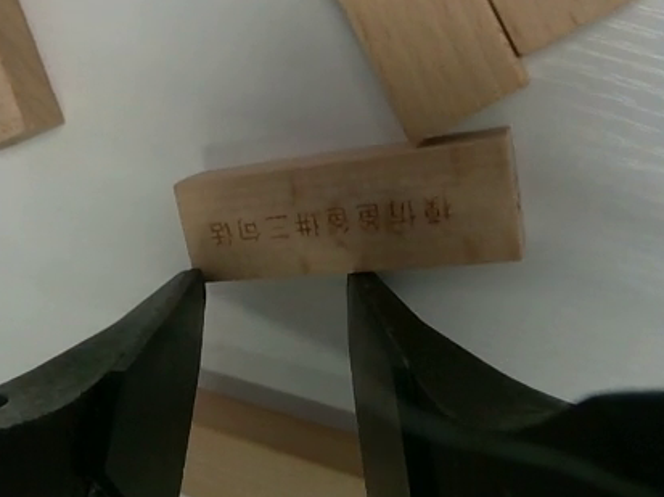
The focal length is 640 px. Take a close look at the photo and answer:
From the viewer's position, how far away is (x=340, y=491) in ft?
0.52

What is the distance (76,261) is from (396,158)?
104 millimetres

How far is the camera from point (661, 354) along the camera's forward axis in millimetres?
135

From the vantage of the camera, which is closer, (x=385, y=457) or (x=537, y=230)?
(x=385, y=457)

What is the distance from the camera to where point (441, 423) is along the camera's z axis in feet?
0.21

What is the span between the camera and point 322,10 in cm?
13.5

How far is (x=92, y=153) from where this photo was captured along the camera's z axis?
0.546 feet

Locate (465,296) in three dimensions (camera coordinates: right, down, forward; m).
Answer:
(0.030, 0.011, 0.145)

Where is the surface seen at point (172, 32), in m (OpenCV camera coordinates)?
(-0.038, -0.052, 0.148)

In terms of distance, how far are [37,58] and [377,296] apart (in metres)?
0.11

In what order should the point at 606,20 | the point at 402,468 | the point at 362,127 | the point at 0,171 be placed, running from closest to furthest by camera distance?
the point at 402,468, the point at 606,20, the point at 362,127, the point at 0,171

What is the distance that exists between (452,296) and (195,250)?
0.06m

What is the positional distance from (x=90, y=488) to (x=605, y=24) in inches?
4.52

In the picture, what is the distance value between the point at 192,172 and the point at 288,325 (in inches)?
1.80

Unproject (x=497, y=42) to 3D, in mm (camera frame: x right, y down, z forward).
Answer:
(30, -37, 114)

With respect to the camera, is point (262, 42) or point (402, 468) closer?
point (402, 468)

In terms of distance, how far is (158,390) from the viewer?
0.324 ft

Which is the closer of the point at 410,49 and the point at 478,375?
the point at 478,375

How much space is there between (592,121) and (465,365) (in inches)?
2.48

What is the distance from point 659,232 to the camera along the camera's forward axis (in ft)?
0.42

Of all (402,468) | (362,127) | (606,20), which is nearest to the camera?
(402,468)

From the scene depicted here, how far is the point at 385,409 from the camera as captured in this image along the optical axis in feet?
0.28

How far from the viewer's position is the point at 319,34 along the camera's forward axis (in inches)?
5.40
